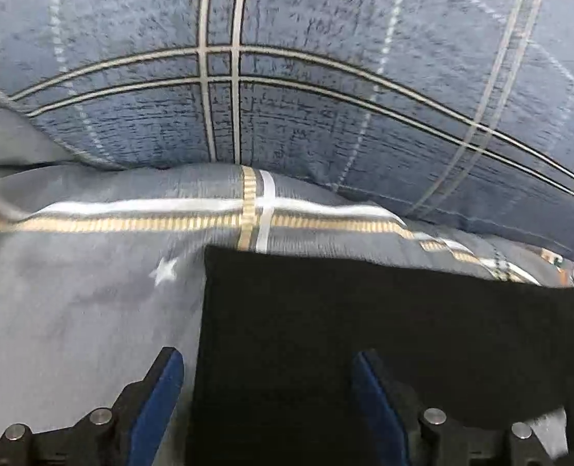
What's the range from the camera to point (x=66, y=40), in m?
About 0.106m.
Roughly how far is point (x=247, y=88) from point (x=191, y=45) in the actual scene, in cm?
About 3.6cm.
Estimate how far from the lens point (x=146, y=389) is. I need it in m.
About 0.077m.
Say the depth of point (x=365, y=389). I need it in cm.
About 9.3cm.
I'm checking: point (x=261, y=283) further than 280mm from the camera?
No.
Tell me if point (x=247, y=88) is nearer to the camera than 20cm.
Yes.
